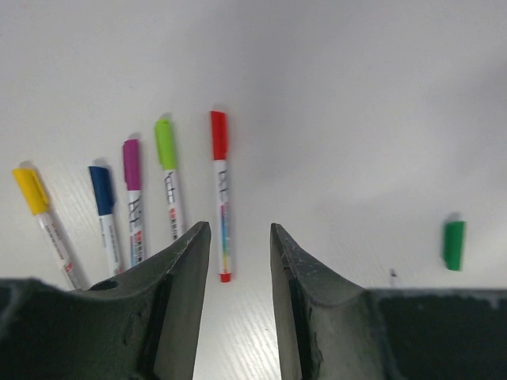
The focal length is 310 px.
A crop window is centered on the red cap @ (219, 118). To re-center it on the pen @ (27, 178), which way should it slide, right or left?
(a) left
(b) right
a
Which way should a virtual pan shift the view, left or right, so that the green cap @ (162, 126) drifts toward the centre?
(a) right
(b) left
b
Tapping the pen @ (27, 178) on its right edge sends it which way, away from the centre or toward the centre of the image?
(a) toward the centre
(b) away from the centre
b
